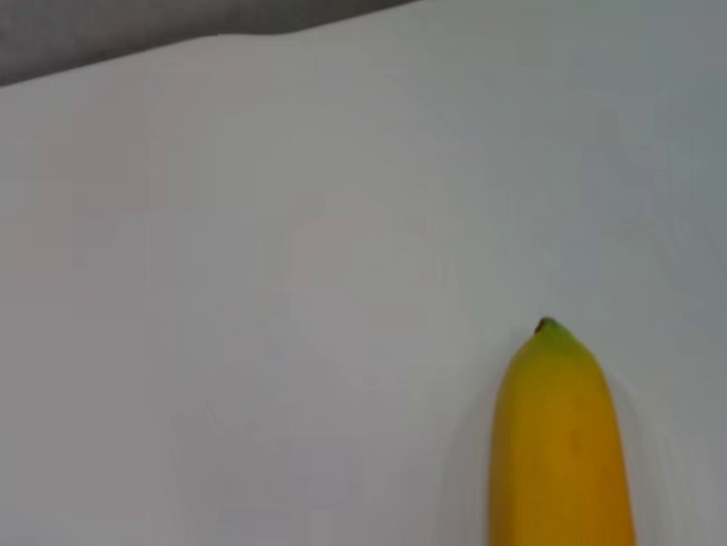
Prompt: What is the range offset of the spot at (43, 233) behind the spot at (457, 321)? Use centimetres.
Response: 6 cm

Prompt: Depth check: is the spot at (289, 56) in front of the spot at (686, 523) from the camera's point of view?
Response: no

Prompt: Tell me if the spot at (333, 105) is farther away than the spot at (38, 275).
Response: yes

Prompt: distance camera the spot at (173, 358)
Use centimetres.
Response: 28 cm

